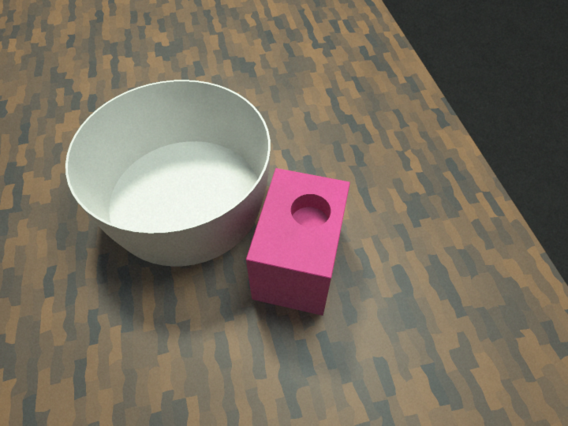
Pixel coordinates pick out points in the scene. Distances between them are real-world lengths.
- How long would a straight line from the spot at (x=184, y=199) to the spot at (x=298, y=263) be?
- 17.1 cm
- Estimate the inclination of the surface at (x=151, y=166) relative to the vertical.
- 90°
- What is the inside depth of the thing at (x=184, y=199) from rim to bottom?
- 7.5 cm
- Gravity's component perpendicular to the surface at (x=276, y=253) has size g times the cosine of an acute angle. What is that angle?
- 0°
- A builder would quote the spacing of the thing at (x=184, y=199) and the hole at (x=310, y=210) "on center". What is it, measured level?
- 13.7 cm
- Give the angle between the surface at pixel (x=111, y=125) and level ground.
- 84°
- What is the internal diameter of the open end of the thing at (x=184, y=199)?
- 17.2 cm
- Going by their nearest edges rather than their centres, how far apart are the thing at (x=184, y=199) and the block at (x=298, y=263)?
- 0.7 cm
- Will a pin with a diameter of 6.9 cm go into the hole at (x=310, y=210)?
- no
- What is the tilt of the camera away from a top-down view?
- 34°
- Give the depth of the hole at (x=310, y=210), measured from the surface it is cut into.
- 1.9 cm
